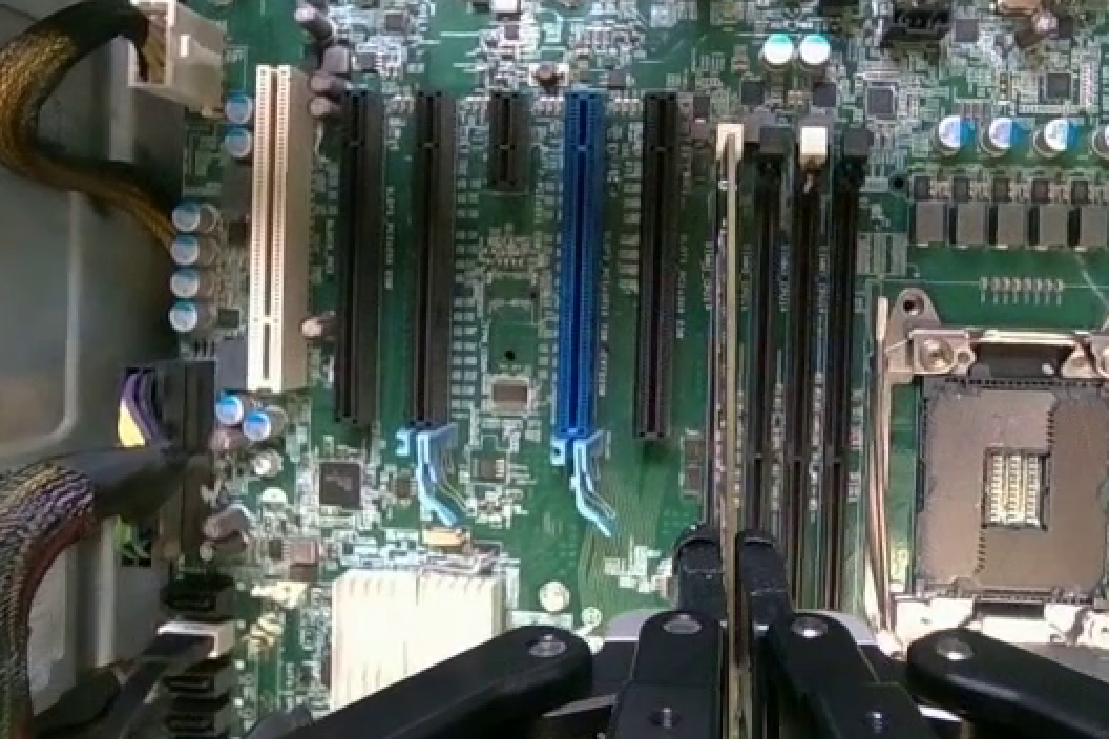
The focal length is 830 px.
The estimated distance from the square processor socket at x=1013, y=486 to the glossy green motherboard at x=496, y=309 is 145 mm.
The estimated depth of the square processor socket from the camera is 216 mm.
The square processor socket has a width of 48 mm.
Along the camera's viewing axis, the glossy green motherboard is 227 mm out.
